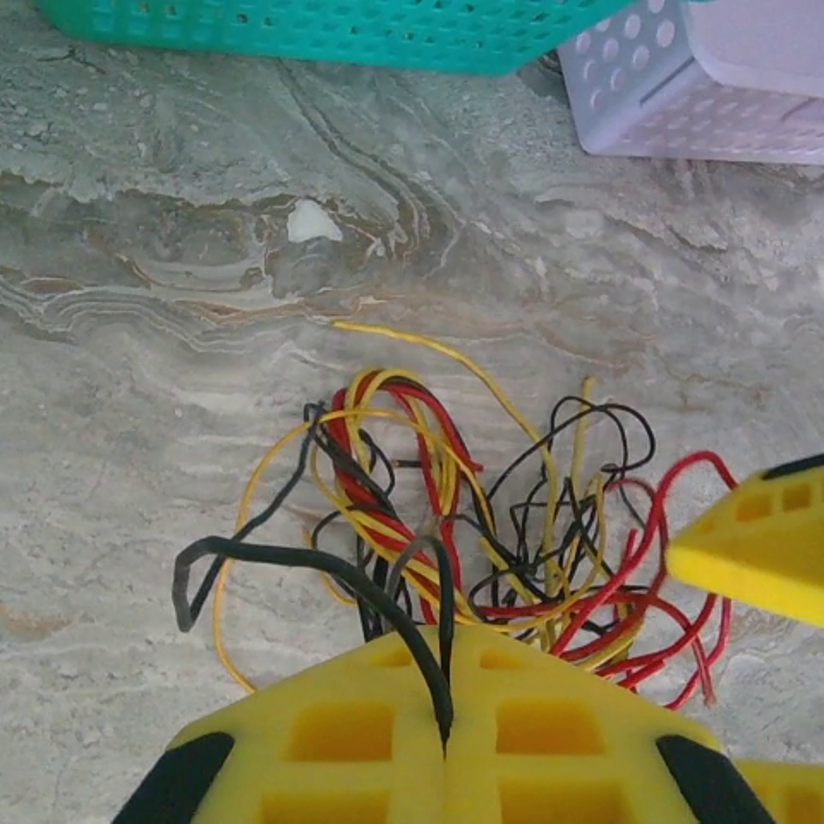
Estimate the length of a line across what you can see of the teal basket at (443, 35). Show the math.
Actual size ~ 18.3 cm
Edge pixels: (79, 37), (569, 37)
Size in the image = 569 - 79 = 490 px
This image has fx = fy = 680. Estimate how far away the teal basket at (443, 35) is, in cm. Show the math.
Distance = focal length * actual size / size in the image = 680 * 18.3 / 490 = 25.4 cm
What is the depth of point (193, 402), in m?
0.23
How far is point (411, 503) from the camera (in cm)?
25.8
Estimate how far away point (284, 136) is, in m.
0.26
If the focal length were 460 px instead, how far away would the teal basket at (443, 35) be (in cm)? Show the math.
Distance = focal length * actual size / size in the image = 460 * 18.3 / 490 = 17.2 cm
